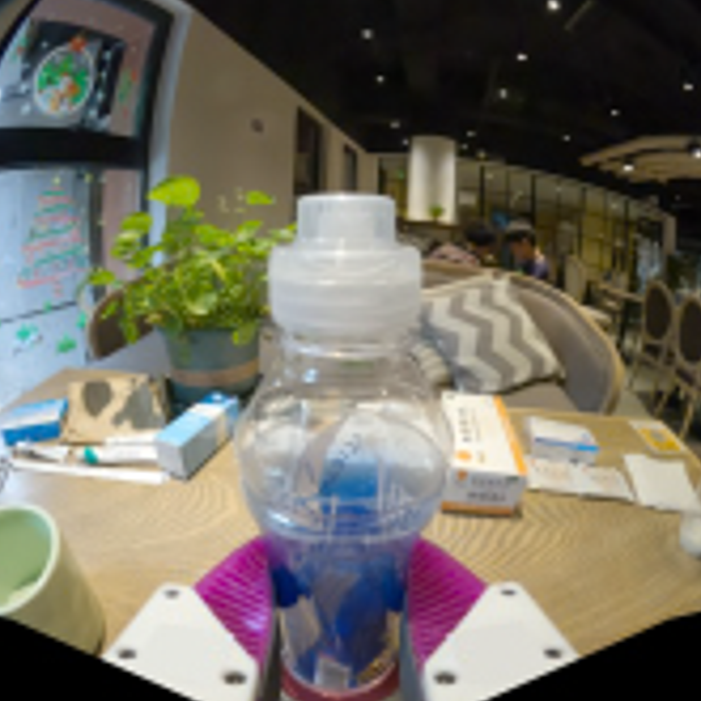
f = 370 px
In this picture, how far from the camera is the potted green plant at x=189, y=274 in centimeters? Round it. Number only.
39
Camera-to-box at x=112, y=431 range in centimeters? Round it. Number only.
38
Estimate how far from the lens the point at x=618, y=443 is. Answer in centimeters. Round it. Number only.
43
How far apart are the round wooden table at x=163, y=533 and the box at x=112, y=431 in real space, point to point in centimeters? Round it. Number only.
19
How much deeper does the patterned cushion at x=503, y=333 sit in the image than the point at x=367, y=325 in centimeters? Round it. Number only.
105
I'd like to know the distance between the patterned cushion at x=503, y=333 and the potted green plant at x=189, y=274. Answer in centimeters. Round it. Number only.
101
